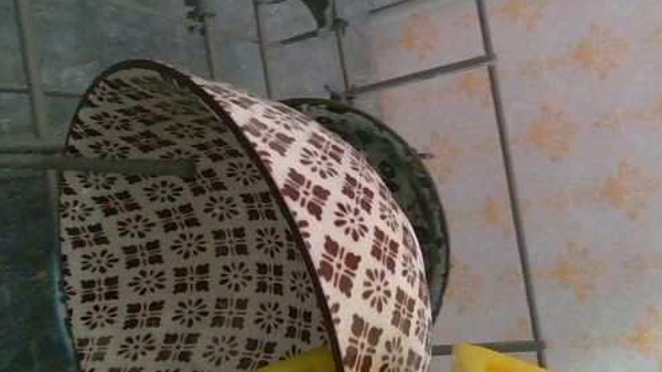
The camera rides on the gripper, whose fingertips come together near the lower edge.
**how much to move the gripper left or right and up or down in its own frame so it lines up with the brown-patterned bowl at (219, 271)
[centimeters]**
left: 5.8 centimeters / down: 2.7 centimeters

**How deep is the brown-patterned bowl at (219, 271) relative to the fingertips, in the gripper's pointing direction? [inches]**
around 2.6 inches

